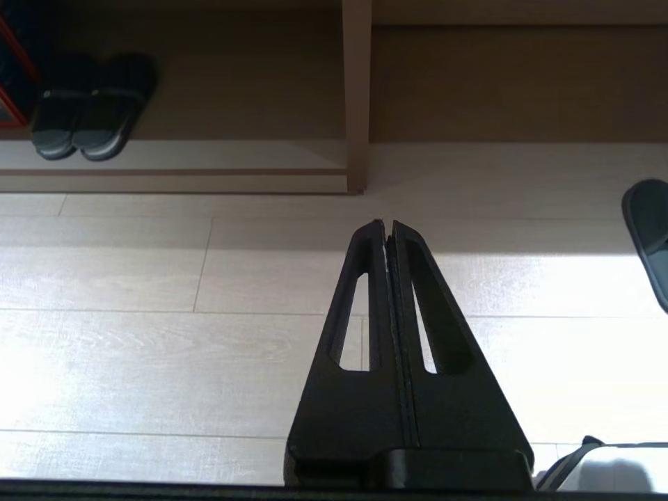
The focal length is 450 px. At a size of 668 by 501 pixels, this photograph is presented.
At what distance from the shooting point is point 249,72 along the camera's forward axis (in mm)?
968

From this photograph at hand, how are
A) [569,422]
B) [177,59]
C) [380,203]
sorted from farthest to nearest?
[177,59]
[380,203]
[569,422]

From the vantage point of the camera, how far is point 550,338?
72.1 centimetres

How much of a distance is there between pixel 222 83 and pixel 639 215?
85.5 cm

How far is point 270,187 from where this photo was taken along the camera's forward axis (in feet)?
2.87

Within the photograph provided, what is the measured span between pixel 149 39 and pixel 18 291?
61.5 centimetres

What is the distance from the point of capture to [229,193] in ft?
2.95

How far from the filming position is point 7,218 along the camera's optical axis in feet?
2.93

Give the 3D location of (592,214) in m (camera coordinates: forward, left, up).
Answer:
(0.834, -0.488, 0.068)

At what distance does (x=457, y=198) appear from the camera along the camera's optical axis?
869mm

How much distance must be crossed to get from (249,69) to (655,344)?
919mm

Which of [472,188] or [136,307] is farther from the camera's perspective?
[472,188]

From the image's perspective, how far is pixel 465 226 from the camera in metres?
0.84

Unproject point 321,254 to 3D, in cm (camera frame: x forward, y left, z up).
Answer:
(82.3, 2.2, -0.6)

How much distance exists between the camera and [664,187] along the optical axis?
0.82m

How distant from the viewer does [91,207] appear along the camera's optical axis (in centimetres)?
90.0

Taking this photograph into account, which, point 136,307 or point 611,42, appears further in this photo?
point 611,42

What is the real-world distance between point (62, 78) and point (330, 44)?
0.55m

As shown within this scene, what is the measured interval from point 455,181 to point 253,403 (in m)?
0.55

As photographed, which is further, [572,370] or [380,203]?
[380,203]

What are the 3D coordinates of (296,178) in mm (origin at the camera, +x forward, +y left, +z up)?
(850, 69, 135)

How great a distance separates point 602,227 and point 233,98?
0.76 m

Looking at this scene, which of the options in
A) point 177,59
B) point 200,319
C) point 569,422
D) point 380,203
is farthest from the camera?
point 177,59
